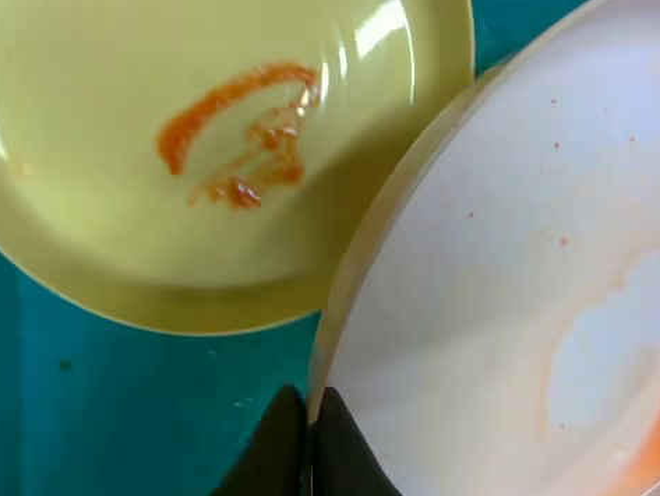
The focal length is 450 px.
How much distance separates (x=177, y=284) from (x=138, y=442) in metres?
0.07

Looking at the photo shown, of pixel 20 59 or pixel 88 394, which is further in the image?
pixel 88 394

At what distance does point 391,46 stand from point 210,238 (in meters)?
0.10

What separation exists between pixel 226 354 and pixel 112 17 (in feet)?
0.45

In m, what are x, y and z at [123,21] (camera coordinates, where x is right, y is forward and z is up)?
(-0.076, 0.161, 0.083)

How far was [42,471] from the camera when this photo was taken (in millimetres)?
187

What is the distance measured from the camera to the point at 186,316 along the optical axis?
18.0cm

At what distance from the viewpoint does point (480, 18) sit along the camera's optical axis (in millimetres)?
183

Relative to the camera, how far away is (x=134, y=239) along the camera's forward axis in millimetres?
176

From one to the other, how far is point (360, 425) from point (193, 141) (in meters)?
0.12

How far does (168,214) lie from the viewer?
6.97 inches

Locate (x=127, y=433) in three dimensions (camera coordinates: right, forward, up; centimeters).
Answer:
(-8.7, 18.9, -8.0)

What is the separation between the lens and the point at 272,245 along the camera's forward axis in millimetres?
185

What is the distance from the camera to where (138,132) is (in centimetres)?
16.9

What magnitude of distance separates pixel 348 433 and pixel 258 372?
0.415 ft

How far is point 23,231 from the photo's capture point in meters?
0.16

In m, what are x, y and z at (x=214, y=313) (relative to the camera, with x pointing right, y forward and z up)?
(-0.047, 0.182, -0.027)

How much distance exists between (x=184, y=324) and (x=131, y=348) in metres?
0.03

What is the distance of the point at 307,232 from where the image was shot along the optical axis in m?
0.19
